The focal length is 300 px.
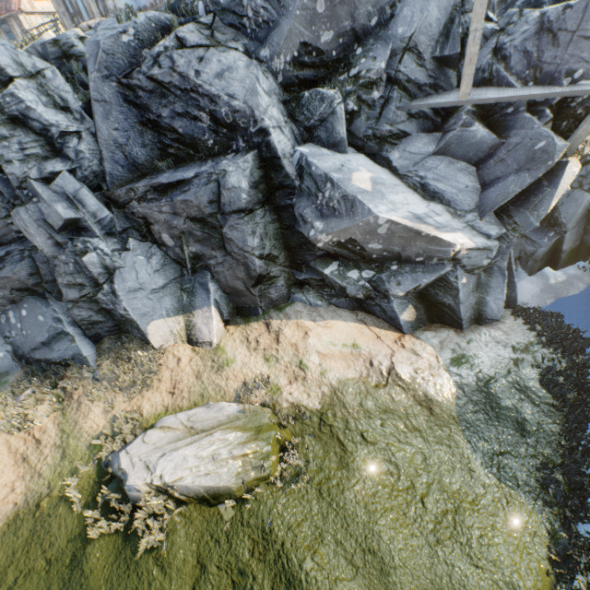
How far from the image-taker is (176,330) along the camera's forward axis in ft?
29.7

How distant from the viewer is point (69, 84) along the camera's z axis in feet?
28.8

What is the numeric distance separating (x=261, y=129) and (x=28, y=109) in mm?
6018

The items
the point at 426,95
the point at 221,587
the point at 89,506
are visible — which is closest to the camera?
the point at 221,587

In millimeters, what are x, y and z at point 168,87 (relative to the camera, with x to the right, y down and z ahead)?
(-3352, -5497, 7801)

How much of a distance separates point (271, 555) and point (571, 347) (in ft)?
34.1

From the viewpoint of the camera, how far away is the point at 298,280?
10102 millimetres

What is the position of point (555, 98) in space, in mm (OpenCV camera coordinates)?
(6759, -5108, 7656)

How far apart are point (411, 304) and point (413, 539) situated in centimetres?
619

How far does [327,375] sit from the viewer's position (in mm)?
8211

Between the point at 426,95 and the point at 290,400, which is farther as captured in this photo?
the point at 426,95

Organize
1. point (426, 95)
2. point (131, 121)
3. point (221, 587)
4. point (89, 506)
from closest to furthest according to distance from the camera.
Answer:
point (221, 587)
point (89, 506)
point (131, 121)
point (426, 95)

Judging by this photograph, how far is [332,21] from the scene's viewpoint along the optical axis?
8.00 meters

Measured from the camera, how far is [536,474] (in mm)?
6719

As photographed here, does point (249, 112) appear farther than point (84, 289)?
No

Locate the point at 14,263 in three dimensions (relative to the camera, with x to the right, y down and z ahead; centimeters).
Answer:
(-816, -92, 857)

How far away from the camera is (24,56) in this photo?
8000 millimetres

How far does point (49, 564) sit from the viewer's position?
235 inches

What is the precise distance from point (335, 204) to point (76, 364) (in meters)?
8.93

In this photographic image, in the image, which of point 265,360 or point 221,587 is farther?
point 265,360

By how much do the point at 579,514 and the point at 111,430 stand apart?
1104 cm

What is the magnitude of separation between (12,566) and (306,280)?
947 cm

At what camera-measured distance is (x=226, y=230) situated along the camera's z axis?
8234mm
